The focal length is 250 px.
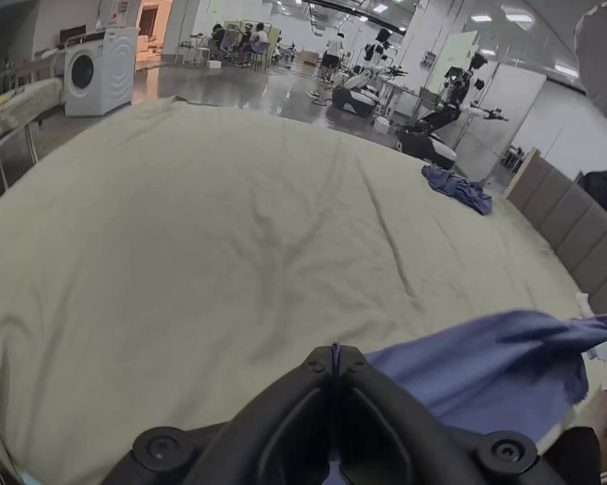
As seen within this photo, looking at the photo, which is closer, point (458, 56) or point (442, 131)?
point (458, 56)

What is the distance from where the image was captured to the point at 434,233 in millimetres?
534

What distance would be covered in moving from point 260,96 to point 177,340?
365.1 cm

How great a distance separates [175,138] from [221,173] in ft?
0.75

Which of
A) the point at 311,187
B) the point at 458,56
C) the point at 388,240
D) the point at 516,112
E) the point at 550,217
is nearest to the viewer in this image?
the point at 388,240

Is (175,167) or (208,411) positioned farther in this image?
(175,167)

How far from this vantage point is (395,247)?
17.59 inches

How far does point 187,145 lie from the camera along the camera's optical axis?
0.55 m

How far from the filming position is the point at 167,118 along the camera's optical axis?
26.45 inches

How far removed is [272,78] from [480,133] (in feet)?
14.33

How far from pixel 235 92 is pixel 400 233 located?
359.9cm

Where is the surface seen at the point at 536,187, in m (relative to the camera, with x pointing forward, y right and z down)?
(0.905, 1.256, -0.314)

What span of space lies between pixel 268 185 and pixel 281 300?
0.897 ft

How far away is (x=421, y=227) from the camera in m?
0.54

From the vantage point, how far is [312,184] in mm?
541

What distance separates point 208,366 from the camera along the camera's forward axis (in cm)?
21.7

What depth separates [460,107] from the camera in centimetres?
200.0

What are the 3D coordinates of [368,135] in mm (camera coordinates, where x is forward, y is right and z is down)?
(2865, 796, -1365)

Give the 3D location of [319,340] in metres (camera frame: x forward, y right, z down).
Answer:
(0.270, 0.017, 0.113)

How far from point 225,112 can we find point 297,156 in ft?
1.34

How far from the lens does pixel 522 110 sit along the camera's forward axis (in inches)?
69.51

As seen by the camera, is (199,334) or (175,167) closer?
(199,334)

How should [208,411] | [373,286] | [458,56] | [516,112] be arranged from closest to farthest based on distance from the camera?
[208,411] < [373,286] < [516,112] < [458,56]
